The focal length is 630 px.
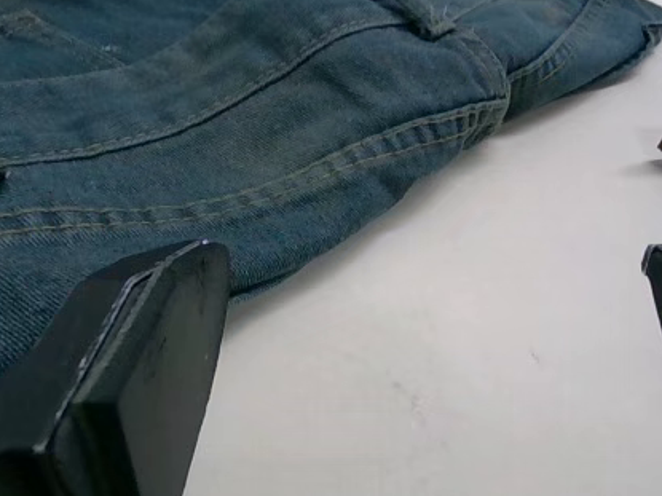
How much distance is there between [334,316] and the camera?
186mm

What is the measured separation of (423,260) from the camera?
8.05 inches

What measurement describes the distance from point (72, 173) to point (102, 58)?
0.250 feet

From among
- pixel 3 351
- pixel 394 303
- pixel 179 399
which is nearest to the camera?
pixel 179 399

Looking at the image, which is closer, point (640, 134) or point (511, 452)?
point (511, 452)

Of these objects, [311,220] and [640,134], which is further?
[640,134]

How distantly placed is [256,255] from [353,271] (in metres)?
0.03

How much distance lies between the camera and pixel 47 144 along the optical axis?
0.646ft

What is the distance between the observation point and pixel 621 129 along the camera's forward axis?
27.5cm

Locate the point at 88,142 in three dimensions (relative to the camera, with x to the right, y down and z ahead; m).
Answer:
(-0.076, -0.033, 0.204)

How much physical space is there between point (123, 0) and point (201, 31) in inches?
1.71

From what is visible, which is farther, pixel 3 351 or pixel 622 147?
pixel 622 147

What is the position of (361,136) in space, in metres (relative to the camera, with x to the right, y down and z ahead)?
(0.011, -0.040, 0.224)

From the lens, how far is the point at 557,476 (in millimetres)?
158

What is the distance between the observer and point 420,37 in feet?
0.84

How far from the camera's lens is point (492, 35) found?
0.28 meters

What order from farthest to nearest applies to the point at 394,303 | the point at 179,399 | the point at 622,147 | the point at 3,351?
the point at 622,147 > the point at 394,303 > the point at 3,351 > the point at 179,399

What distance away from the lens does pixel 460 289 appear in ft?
0.65

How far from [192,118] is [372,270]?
8.4 centimetres

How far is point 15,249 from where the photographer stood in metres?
0.16

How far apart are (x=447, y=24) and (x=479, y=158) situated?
0.06 m

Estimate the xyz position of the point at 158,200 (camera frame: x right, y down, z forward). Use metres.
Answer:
(-0.052, -0.015, 0.195)

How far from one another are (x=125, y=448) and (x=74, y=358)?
0.40 inches
